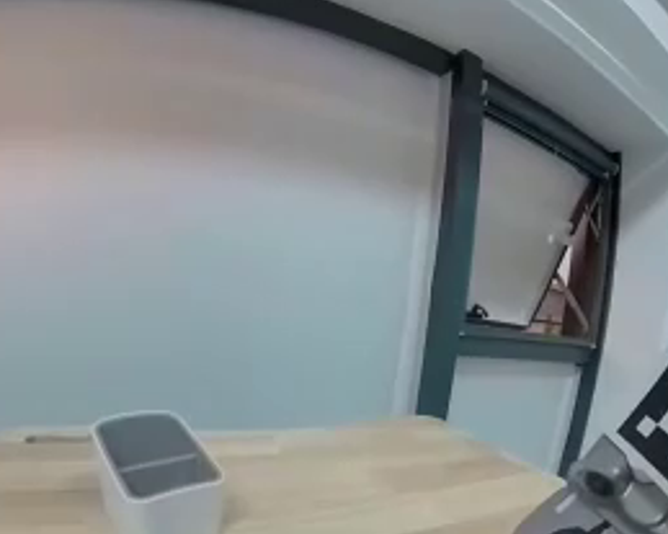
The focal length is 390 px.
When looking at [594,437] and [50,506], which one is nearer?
[50,506]

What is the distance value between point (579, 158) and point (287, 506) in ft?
5.939

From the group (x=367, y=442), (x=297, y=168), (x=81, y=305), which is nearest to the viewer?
(x=367, y=442)

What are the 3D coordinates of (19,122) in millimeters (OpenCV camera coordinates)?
(-732, -395, 809)

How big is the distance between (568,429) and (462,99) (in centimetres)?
147.3

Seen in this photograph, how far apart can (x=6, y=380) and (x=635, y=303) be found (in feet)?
7.181

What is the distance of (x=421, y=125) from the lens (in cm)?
127.6

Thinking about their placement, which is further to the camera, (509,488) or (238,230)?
(238,230)

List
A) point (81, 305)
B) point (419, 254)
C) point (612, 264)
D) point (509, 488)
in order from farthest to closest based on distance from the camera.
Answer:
point (612, 264) → point (419, 254) → point (81, 305) → point (509, 488)

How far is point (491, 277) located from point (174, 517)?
1.488 m

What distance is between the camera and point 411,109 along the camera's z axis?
1261 mm

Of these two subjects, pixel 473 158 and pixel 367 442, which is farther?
pixel 473 158

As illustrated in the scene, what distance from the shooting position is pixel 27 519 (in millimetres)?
257

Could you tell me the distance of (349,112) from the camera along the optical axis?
1171mm

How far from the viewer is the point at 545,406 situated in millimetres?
1471

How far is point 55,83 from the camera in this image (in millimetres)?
848

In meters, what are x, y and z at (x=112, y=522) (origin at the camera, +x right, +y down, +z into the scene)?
(-0.215, 0.227, 0.281)

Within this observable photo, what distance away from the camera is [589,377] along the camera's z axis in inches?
59.99

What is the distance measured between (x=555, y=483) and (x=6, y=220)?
4.015ft

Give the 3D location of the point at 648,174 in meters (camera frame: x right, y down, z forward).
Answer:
(1.340, -0.488, 1.489)

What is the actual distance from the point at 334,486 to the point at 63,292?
2.615ft

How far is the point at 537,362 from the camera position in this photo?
1439mm

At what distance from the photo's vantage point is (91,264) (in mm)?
861
